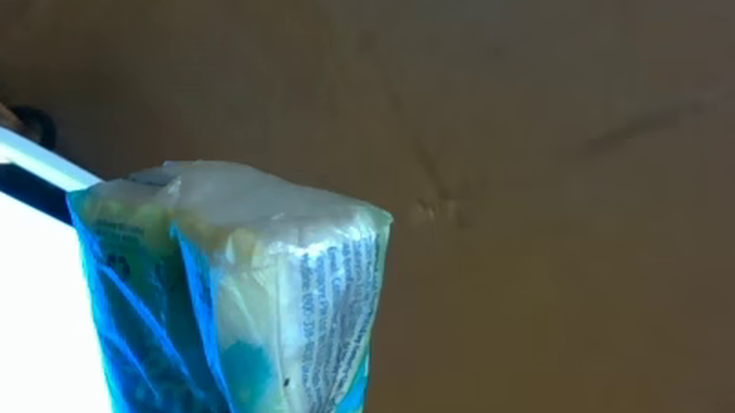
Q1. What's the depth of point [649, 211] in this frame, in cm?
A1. Roughly 22.1 centimeters from the viewpoint.

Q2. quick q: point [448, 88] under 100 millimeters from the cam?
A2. no

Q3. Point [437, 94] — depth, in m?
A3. Depth: 0.203 meters.

